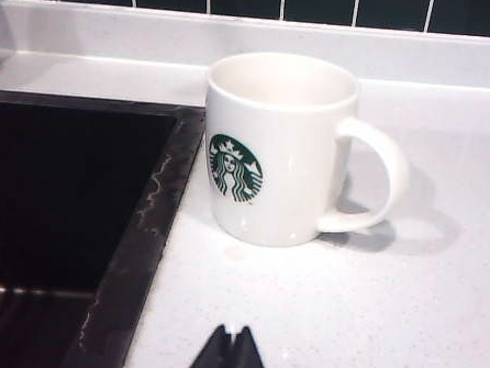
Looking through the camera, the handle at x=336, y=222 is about 28.4 centimetres away.
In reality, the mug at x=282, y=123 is 10.6 centimetres wide.
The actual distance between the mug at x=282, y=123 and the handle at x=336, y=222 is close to 7.3 centimetres.
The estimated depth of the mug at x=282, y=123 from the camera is 24.5 centimetres.
